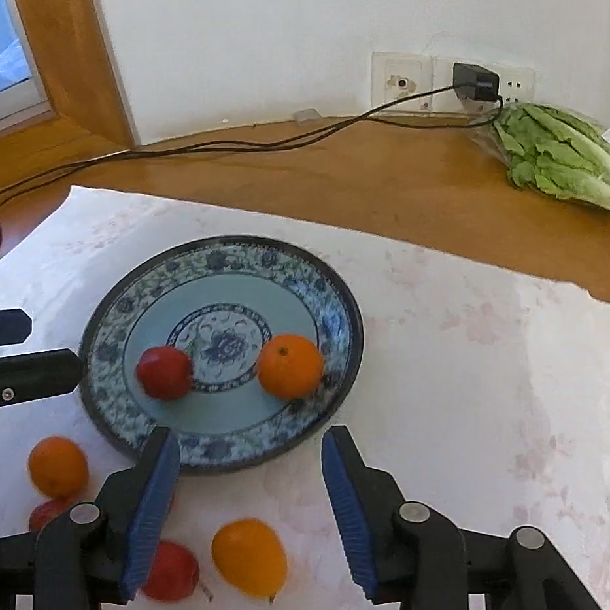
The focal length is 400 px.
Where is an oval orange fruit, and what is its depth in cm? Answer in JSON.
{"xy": [289, 364], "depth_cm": 20.3}
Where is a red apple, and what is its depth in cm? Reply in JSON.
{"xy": [162, 370], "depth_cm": 21.2}
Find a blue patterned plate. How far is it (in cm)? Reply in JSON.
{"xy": [213, 299], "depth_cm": 27.5}
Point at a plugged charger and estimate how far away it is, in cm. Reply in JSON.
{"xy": [471, 81], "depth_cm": 37.8}
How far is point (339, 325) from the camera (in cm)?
24.0
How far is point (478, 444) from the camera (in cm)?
19.0
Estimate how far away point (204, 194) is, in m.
0.394
